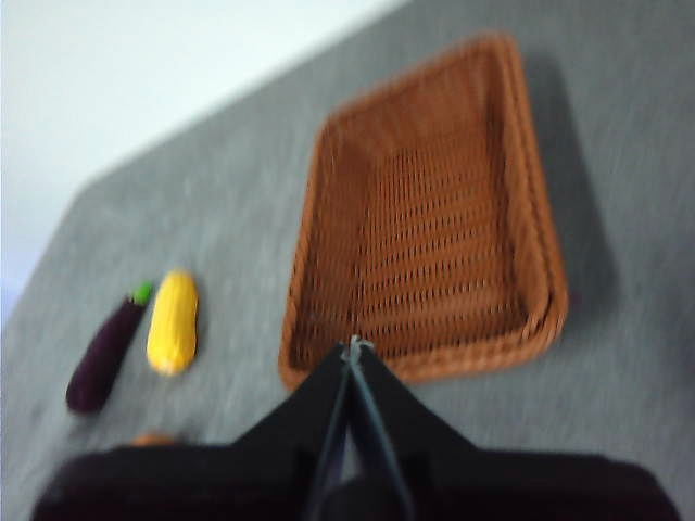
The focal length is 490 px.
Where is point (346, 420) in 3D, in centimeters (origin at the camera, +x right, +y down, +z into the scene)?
(-0.2, 3.6, 11.0)

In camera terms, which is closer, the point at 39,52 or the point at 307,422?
the point at 307,422

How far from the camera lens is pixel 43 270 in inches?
34.67

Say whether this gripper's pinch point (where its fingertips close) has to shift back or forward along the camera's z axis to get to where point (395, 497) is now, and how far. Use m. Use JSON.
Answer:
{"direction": "back", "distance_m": 0.061}

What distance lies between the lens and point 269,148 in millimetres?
630

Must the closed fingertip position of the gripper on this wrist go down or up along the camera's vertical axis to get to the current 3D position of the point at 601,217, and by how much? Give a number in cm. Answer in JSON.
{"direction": "up", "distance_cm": 5.3}

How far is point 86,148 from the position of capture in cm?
90.3

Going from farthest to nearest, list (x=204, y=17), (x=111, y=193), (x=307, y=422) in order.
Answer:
(x=111, y=193) → (x=204, y=17) → (x=307, y=422)

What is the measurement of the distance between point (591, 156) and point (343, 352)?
0.988 ft

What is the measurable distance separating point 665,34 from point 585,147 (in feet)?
0.36

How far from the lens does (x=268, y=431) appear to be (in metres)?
0.08

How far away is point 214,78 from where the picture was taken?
771 millimetres

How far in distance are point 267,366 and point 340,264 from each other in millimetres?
115

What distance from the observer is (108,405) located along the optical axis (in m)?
0.54

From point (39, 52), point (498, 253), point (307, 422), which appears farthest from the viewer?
point (39, 52)

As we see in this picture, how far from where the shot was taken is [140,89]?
0.79 meters

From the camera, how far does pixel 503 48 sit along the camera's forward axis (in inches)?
14.39

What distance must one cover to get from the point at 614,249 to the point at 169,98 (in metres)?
0.73

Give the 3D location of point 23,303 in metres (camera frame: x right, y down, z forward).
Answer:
(-0.580, 0.078, 0.857)

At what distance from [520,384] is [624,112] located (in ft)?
0.69

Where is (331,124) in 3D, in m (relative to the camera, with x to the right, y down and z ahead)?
(-0.022, -0.124, 0.449)

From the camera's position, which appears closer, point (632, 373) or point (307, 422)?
point (307, 422)

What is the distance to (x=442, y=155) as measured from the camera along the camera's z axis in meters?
0.42

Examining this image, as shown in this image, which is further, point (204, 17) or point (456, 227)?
point (204, 17)

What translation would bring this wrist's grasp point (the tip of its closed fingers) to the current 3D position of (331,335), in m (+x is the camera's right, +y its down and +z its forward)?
(-0.018, 0.032, 0.230)

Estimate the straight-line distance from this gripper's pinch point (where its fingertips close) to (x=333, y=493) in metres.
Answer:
0.06

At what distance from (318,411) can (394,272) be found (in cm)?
29.8
